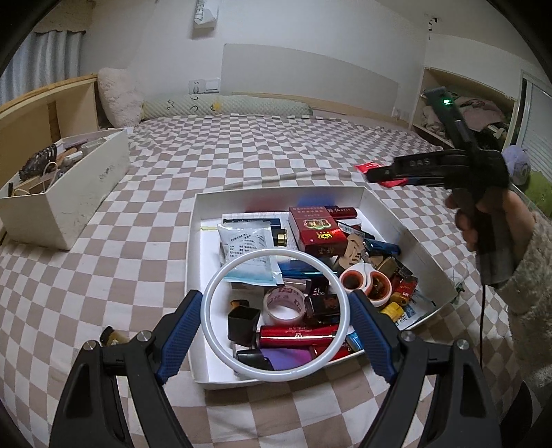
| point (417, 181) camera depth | 231mm |
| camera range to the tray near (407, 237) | 287mm |
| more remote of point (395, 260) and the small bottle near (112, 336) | point (395, 260) |
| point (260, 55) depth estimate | 817mm |
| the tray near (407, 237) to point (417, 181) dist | 97mm |
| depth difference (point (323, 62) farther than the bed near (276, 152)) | 332mm |
